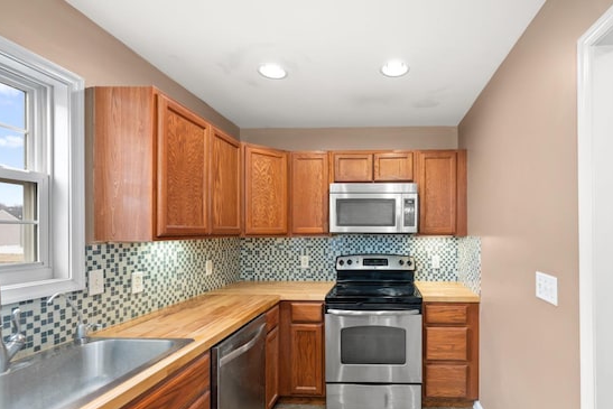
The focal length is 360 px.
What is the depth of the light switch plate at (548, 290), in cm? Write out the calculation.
Edges: (536, 271), (557, 305)
Real span ≈ 17.6 cm
Span in the image = √((557 - 536)² + (305 - 271)²) = 40 px
Distance from the camera = focal length × real span / span in the image = 360 × 17.6 / 40 = 158.4 cm
